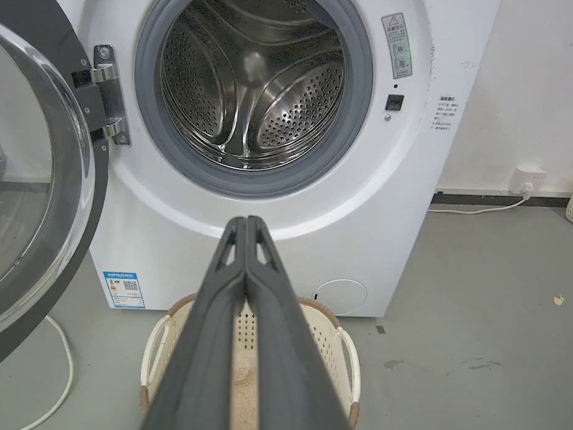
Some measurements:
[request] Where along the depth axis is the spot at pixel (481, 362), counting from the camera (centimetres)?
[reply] around 65.2 cm
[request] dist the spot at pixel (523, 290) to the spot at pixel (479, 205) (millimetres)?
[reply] around 436 mm
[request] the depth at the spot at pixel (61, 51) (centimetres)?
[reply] around 30.3 cm
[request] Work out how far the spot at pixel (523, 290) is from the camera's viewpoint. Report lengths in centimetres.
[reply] around 83.9 cm
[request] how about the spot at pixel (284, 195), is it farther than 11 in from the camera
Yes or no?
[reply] yes
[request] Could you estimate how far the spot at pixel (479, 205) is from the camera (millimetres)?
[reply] around 1191 mm
